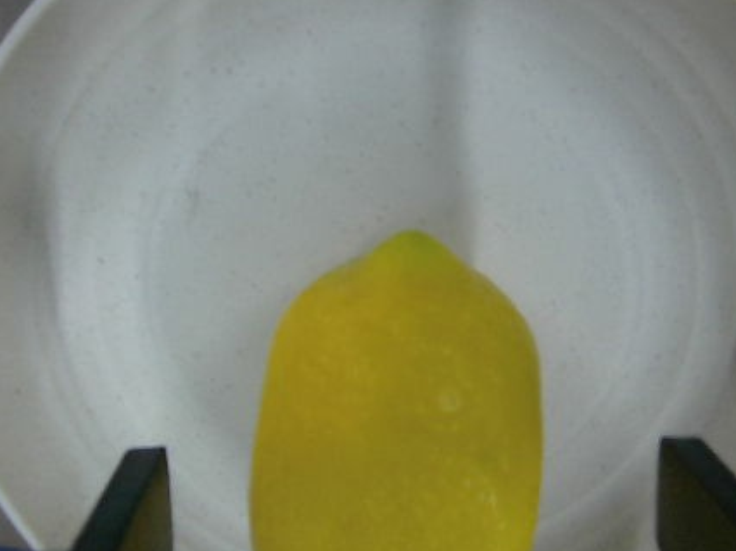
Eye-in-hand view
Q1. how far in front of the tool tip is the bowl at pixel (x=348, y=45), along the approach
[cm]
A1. 2.8 centimeters

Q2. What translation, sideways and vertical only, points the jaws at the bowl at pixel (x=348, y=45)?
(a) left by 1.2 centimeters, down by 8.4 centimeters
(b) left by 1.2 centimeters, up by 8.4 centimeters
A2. b

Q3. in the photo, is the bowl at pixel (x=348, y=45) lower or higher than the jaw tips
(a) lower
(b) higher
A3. b

